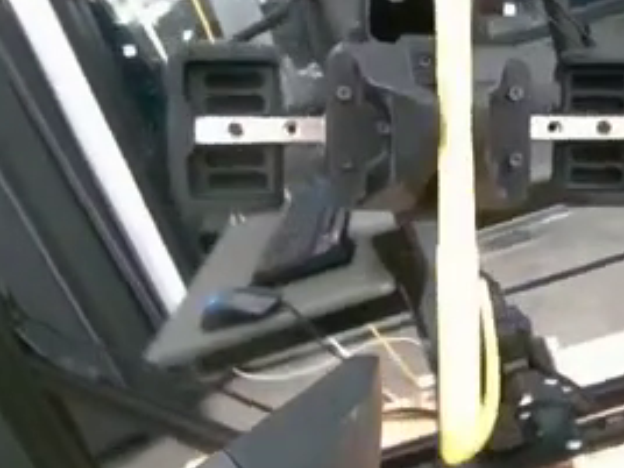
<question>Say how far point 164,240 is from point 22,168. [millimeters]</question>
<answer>732</answer>
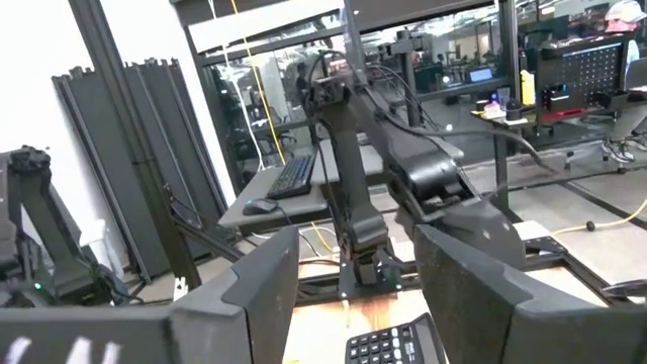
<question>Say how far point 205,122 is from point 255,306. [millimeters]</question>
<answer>3692</answer>
